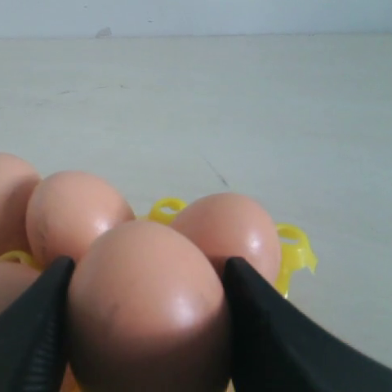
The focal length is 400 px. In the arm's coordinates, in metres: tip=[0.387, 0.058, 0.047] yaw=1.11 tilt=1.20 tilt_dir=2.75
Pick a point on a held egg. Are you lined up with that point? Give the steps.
Held egg: at (146, 327)
Spot straight below the gripper: (150, 284)
Error right in the image ~ 0.003 m
Error up in the image ~ -0.026 m
Image right, in the arm's axes = (cos(yaw), sin(yaw)) = (cos(1.11), sin(1.11)) = (0.445, 0.896)
Image up, in the arm's axes = (-sin(yaw), cos(yaw)) = (-0.896, 0.445)
Move = error right * image right + error up * image up = 0.003 * (0.445, 0.896) + (-0.026) * (-0.896, 0.445) = (0.025, -0.009) m
New position = tip + move = (0.387, 0.058) + (0.025, -0.009) = (0.412, 0.049) m
Distance to move = sqrt(0.025**2 + (-0.009)**2) = 0.027 m
Lined up (within 0.02 m)? 0.027 >= 0.02, so no
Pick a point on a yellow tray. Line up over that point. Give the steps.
Yellow tray: at (294, 248)
Spot straight below the gripper: (150, 284)
Error right in the image ~ 0.049 m
Error up in the image ~ 0.027 m
Image right, in the arm's axes = (cos(yaw), sin(yaw)) = (cos(1.11), sin(1.11)) = (0.445, 0.896)
Image up, in the arm's axes = (-sin(yaw), cos(yaw)) = (-0.896, 0.445)
Move = error right * image right + error up * image up = 0.049 * (0.445, 0.896) + 0.027 * (-0.896, 0.445) = (-0.002, 0.056) m
New position = tip + move = (0.387, 0.058) + (-0.002, 0.056) = (0.385, 0.114) m
Distance to move = sqrt((-0.002)**2 + 0.056**2) = 0.056 m
Lined up before moving (within 0.02 m)? 0.056 >= 0.02, so no
